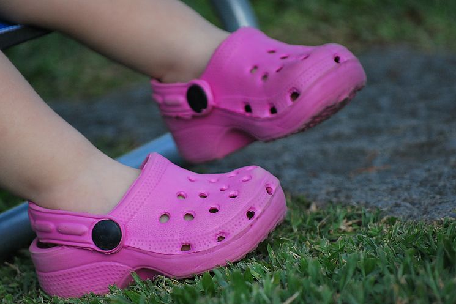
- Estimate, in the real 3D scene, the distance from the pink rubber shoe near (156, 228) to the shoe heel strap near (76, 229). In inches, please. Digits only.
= 1.9
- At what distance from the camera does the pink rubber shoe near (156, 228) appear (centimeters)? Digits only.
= 59.5
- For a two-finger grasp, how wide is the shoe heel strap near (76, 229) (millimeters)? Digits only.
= 21
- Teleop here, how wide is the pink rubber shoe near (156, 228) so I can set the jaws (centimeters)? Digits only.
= 7.3
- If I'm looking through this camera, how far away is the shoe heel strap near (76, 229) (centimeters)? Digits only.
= 59.0
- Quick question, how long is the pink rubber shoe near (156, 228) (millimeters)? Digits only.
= 159
